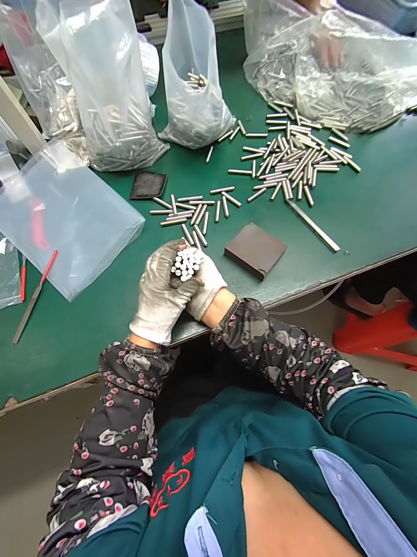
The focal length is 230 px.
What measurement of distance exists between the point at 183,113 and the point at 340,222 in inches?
14.21

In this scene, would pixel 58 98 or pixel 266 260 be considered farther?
pixel 58 98

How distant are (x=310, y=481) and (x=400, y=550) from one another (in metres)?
0.057

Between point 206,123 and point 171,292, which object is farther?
point 206,123

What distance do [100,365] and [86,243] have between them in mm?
216

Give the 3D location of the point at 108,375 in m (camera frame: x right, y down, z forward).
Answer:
(-0.125, 0.121, 0.286)

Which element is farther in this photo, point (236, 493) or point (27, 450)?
point (27, 450)

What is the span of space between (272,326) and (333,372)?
9.0 cm

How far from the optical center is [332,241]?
1.322ft

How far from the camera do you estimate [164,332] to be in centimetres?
30.2

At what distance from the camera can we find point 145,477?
0.906 feet

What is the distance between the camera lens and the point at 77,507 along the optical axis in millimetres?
222

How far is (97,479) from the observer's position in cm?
24.3

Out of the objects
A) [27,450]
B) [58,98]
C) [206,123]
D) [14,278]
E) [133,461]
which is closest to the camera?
[133,461]

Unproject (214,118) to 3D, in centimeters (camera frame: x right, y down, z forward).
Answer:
(1.2, -30.2, 43.5)

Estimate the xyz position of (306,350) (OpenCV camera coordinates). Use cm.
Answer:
(13.0, 9.5, 30.5)

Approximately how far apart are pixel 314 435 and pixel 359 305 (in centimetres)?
87.1

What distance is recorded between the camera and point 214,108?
429mm

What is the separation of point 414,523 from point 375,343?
40.58 inches

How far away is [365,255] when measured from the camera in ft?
1.335

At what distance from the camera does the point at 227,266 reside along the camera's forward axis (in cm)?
39.4

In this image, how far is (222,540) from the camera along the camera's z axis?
0.517 ft

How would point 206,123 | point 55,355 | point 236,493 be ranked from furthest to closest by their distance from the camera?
point 206,123
point 55,355
point 236,493
